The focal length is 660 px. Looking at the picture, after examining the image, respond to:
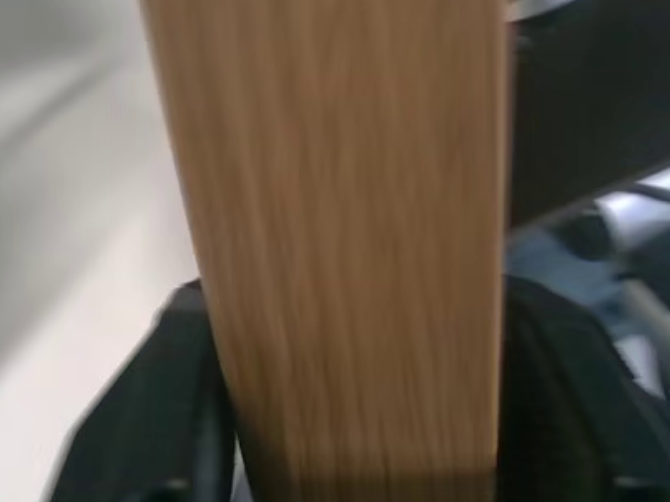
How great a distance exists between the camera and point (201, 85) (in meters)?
0.060

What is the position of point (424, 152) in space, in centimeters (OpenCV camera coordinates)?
(0.8, -0.9, 6.1)

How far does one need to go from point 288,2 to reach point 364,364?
3.6cm

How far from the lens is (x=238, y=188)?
62mm

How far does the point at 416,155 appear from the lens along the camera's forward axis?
0.200 feet

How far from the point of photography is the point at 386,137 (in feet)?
0.198

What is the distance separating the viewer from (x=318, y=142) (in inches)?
2.37

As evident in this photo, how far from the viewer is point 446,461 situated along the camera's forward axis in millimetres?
72

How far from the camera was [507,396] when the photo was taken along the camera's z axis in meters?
0.081

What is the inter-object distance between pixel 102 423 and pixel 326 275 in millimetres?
28

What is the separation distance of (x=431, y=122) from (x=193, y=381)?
1.45 inches

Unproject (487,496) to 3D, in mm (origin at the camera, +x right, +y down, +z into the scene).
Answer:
(17, 27, 75)

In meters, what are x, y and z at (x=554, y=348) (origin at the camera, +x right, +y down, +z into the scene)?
(0.024, 0.011, 0.075)

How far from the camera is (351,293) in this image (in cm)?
6.5

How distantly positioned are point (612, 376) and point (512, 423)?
0.015m

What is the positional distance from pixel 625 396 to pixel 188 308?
51 mm

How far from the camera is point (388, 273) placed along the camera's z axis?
0.211 feet

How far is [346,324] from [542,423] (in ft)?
0.081
